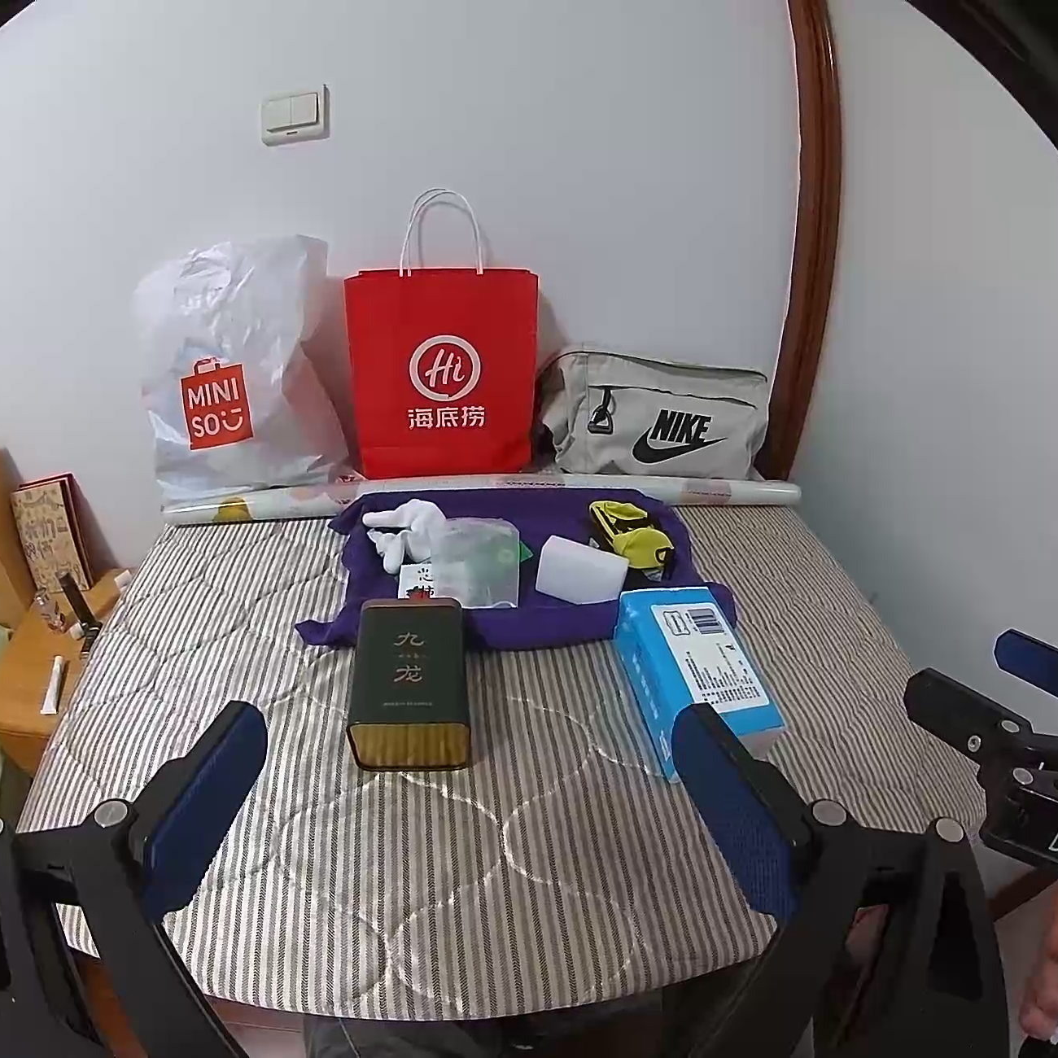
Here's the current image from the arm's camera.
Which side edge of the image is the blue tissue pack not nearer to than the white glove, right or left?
left
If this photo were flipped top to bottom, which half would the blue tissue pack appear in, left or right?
right
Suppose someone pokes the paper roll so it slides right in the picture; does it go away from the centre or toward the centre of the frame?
away from the centre
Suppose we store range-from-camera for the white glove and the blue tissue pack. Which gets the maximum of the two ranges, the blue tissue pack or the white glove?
the white glove
